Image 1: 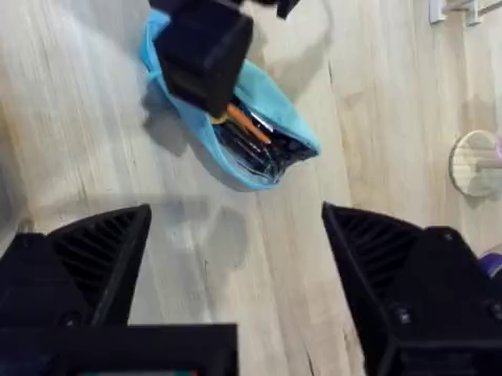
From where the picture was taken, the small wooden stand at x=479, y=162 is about 23.3 inches away.
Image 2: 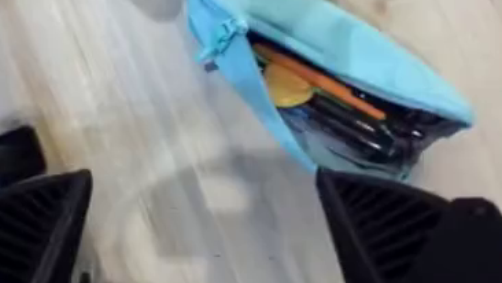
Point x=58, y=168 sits 17.5 inches from the camera.
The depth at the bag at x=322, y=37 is 14.2 inches.
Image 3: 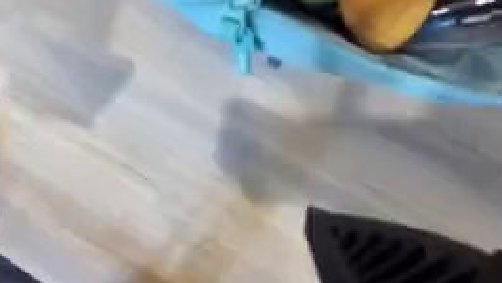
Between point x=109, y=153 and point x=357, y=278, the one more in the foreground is point x=357, y=278.
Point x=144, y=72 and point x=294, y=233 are 5.1 inches apart.
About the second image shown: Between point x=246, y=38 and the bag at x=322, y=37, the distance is 2.2 inches.
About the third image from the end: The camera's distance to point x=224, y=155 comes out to 15.2 inches.
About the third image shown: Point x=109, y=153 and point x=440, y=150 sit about 7.5 inches from each other.
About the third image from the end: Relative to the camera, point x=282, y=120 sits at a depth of 16.2 inches.
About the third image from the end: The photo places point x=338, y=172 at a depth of 20.8 inches.
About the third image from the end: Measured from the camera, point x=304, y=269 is 20.6 inches away.
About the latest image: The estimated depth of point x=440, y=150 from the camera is 14.9 inches.
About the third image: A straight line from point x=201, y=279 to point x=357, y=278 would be 11.2 inches long.
